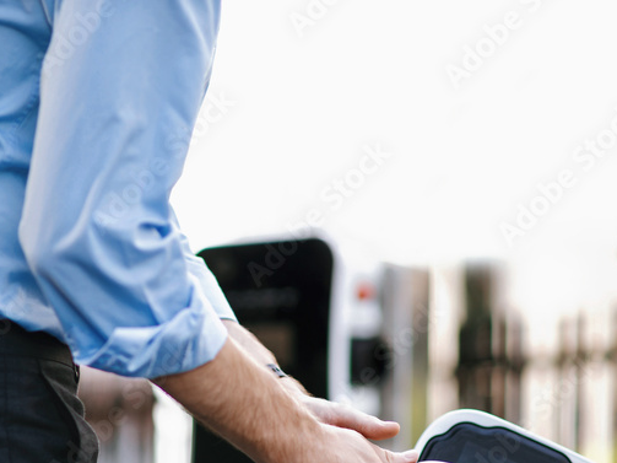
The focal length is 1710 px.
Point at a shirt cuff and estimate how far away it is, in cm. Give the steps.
Location: (163, 344)
Opposite edges: (79, 362), (223, 326)
Apparent size = √((223 − 79)² + (362 − 326)²) = 148 px
Actual size ≈ 14.0 cm
Depth = focal length × actual size ÷ apparent size = 1710 × 14.0 ÷ 148 = 161.8 cm
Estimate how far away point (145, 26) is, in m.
1.569
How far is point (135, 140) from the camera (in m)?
1.570
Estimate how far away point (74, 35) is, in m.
1.572
